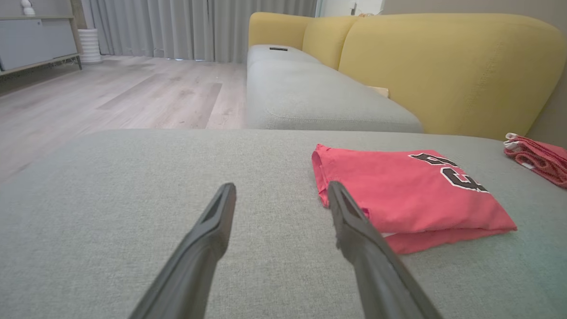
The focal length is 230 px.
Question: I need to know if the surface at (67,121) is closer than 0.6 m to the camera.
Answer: nope

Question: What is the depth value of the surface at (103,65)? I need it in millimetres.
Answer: 2674 mm

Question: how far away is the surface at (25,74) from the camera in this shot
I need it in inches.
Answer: 81.1 in

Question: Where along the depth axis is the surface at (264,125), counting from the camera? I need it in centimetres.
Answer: 70.8 cm

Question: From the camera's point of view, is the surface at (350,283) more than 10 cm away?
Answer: yep

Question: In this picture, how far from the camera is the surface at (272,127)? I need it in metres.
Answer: 0.693 m

